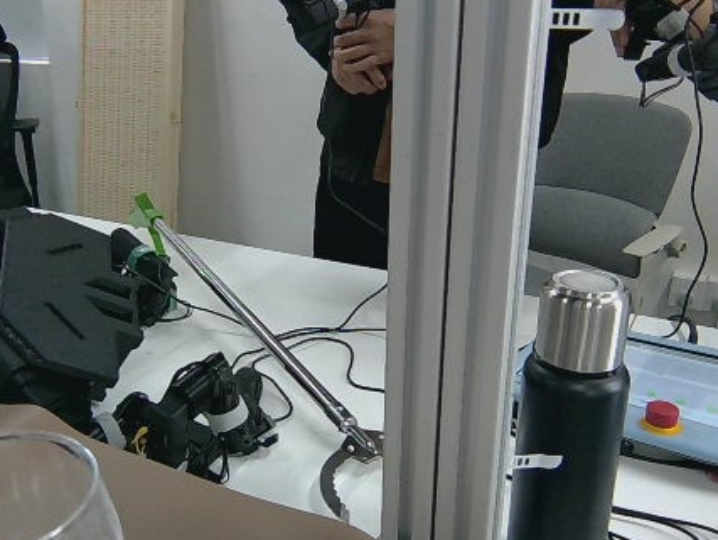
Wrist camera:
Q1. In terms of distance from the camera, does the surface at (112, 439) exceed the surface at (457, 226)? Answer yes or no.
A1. Yes.

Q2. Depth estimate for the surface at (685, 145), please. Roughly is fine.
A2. 192cm.

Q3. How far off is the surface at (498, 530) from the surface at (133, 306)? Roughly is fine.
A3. 52cm.

